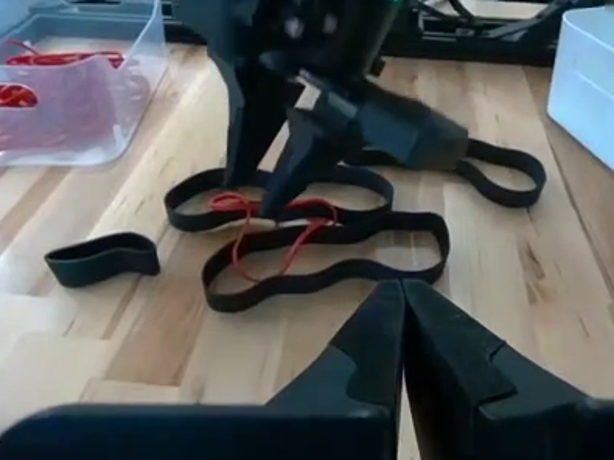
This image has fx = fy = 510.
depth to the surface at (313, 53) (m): 0.231
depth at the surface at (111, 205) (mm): 346
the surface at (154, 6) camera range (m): 0.448
